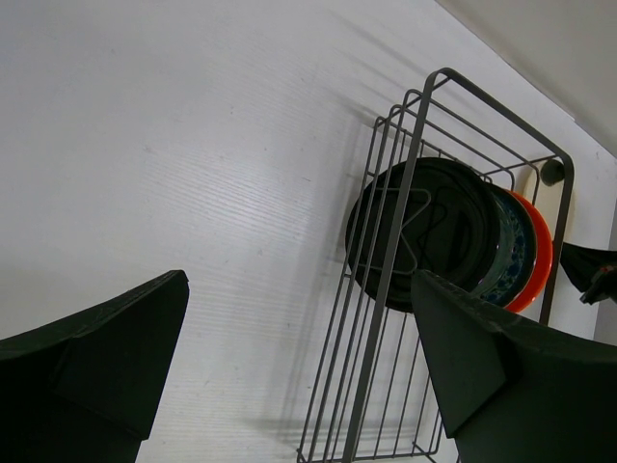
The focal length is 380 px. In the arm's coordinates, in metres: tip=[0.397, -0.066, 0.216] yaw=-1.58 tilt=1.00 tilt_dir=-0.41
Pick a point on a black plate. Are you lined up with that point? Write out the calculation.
Black plate: pixel (453, 236)
Spot straight below the gripper: (183, 256)
Error right in the picture ≈ 0.213 m
Error up in the picture ≈ 0.015 m
Picture right, in the arm's axes = (cos(yaw), sin(yaw)) = (cos(-1.58), sin(-1.58)) = (-0.009, -1.000)
Picture up, in the arm's axes = (-sin(yaw), cos(yaw)) = (1.000, -0.009)
Move = error right × picture right + error up × picture up = 0.213 × (-0.009, -1.000) + 0.015 × (1.000, -0.009) = (0.013, -0.213) m
New position = tip + move = (0.397, -0.066) + (0.013, -0.213) = (0.410, -0.279) m
Length of the move = √(0.013² + (-0.213)²) = 0.213 m
Lined up (within 0.02 m)? 0.213 ≥ 0.02, so no
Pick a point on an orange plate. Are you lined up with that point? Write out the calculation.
Orange plate: pixel (534, 286)
Spot straight below the gripper: (183, 256)
Error right in the picture ≈ 0.289 m
Error up in the picture ≈ -0.032 m
Picture right, in the arm's axes = (cos(yaw), sin(yaw)) = (cos(-1.58), sin(-1.58)) = (-0.009, -1.000)
Picture up, in the arm's axes = (-sin(yaw), cos(yaw)) = (1.000, -0.009)
Move = error right × picture right + error up × picture up = 0.289 × (-0.009, -1.000) + (-0.032) × (1.000, -0.009) = (-0.035, -0.289) m
New position = tip + move = (0.397, -0.066) + (-0.035, -0.289) = (0.362, -0.355) m
Length of the move = √((-0.035)² + (-0.289)²) = 0.291 m
Lined up (within 0.02 m)? 0.291 ≥ 0.02, so no
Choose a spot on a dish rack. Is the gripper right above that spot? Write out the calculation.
Dish rack: pixel (373, 410)
Spot straight below the gripper: (183, 256)
Error right in the picture ≈ 0.218 m
Error up in the picture ≈ -0.190 m
Picture right, in the arm's axes = (cos(yaw), sin(yaw)) = (cos(-1.58), sin(-1.58)) = (-0.009, -1.000)
Picture up, in the arm's axes = (-sin(yaw), cos(yaw)) = (1.000, -0.009)
Move = error right × picture right + error up × picture up = 0.218 × (-0.009, -1.000) + (-0.190) × (1.000, -0.009) = (-0.192, -0.216) m
New position = tip + move = (0.397, -0.066) + (-0.192, -0.216) = (0.205, -0.282) m
Length of the move = √((-0.192)² + (-0.216)²) = 0.289 m
Lined up (within 0.02 m)? 0.289 ≥ 0.02, so no
